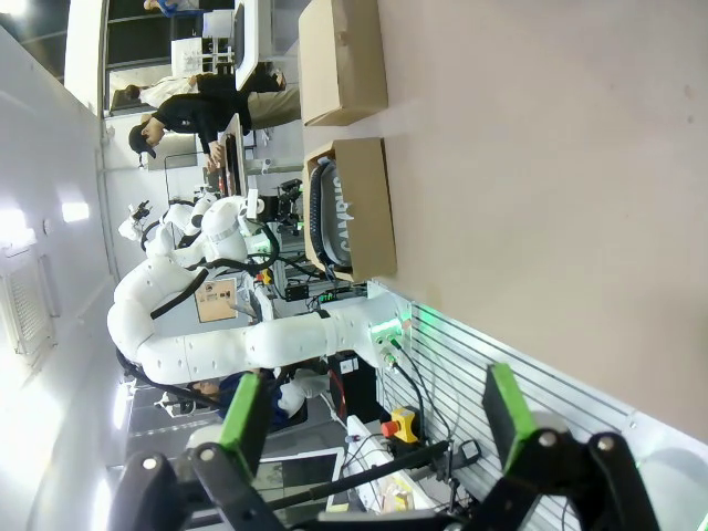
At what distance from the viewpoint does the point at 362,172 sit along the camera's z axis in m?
0.650

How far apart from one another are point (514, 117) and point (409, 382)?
0.709 meters

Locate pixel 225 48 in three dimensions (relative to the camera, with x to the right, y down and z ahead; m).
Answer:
(-1.702, -2.952, 4.459)

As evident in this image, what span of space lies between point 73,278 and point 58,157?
1.295 metres

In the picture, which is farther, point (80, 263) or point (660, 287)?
point (80, 263)

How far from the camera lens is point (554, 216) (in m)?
0.372

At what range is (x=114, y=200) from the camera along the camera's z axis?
511.7cm

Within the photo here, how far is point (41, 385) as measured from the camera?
7.306ft

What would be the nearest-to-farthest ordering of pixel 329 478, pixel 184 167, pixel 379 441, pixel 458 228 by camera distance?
pixel 458 228
pixel 329 478
pixel 379 441
pixel 184 167

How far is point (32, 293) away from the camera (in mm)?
2408

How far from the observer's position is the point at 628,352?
0.307 metres

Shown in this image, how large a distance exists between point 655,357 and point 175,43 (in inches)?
219.15

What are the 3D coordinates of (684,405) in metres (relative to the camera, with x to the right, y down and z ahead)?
(0.289, 0.116, 0.249)

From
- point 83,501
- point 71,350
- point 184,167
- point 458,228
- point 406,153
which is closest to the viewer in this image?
point 458,228

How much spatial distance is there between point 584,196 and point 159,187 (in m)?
6.064

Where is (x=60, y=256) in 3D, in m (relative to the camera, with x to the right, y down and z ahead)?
(-2.864, -0.166, 3.129)

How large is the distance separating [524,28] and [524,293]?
0.982 ft

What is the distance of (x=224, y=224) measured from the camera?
1.042m

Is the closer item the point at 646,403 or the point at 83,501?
the point at 646,403

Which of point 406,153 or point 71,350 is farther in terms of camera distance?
point 71,350

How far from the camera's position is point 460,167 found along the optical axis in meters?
0.496

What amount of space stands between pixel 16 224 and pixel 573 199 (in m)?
3.386

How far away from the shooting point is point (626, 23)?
0.775ft
